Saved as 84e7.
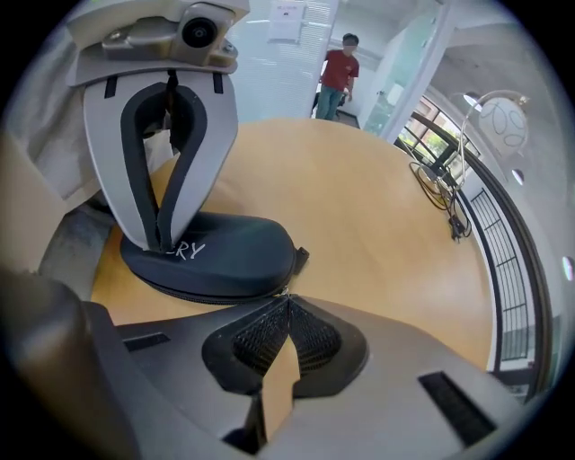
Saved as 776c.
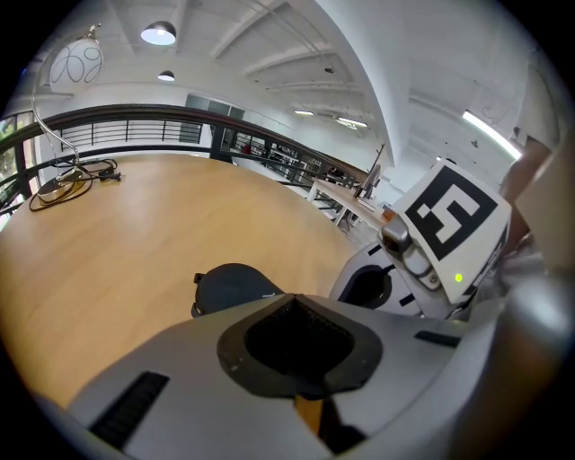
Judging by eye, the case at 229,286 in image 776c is 12 cm from the camera.
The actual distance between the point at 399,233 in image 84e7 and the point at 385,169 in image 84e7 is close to 19 cm.
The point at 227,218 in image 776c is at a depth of 26 cm.
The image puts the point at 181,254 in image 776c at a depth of 16 cm.
